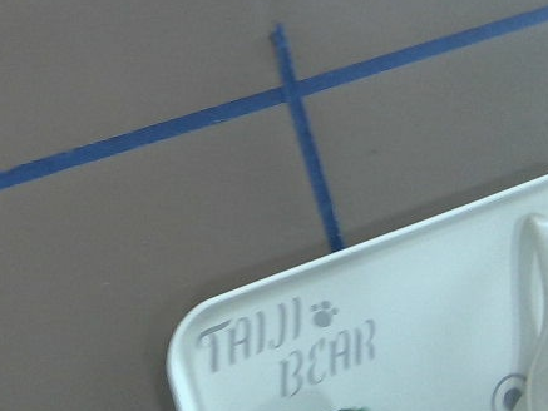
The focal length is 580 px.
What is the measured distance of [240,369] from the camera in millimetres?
309

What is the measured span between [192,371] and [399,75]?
19.8 cm

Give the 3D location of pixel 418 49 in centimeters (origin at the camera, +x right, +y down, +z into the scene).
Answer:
(8.2, -8.9, 33.8)

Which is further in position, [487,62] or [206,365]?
[487,62]

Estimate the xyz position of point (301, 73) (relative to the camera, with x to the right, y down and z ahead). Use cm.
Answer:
(1.5, -7.2, 31.8)

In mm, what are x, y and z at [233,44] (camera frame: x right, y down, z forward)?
(-21, -86, 307)

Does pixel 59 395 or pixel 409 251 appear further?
pixel 409 251

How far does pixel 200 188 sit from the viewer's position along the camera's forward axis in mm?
304

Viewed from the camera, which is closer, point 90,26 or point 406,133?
point 90,26

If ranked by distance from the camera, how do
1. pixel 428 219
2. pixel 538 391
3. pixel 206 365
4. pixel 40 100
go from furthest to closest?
pixel 538 391 > pixel 428 219 > pixel 206 365 > pixel 40 100

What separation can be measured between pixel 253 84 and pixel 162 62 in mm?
50

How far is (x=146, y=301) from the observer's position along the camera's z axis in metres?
0.297

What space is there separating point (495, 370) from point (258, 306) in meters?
0.149

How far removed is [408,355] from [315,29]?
189 mm

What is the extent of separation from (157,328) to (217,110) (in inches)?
4.64

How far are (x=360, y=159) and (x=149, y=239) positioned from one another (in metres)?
0.124

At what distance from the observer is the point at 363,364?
330mm

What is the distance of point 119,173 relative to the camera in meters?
0.292

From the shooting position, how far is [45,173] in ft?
0.924

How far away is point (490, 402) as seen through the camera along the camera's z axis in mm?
352

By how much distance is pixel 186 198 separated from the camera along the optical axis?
0.302m

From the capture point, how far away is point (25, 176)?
279 mm

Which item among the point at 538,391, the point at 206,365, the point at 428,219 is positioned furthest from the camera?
the point at 538,391
